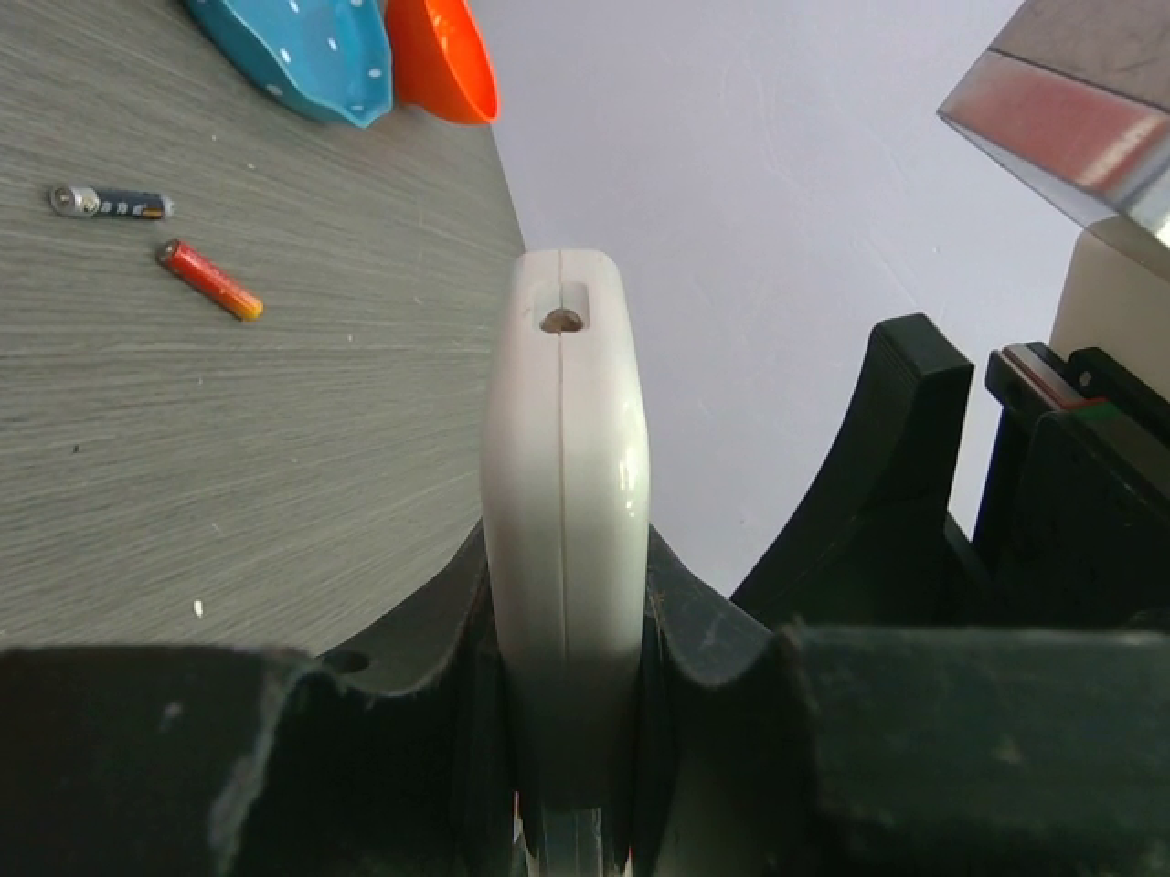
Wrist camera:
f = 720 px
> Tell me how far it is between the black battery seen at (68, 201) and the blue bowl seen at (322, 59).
approx 224 mm
